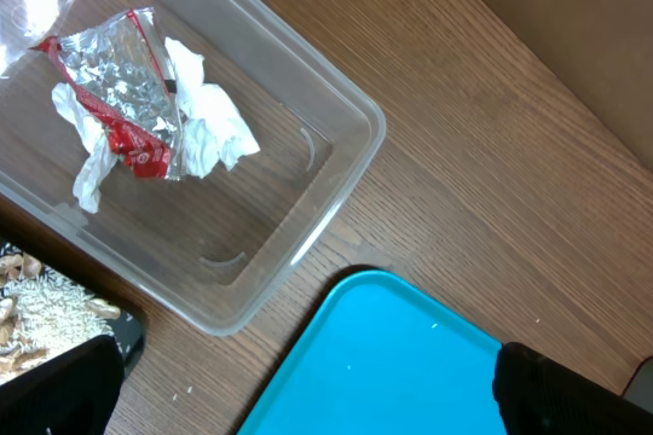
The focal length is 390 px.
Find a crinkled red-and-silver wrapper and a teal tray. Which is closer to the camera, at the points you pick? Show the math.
Crinkled red-and-silver wrapper: at (110, 59), depth: about 27.1 cm
Teal tray: at (385, 372), depth: about 36.5 cm
Compare the depths: 27.1 < 36.5
Answer: crinkled red-and-silver wrapper
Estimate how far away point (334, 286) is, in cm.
35.9
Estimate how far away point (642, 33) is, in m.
0.310
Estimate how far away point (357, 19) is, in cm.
36.1
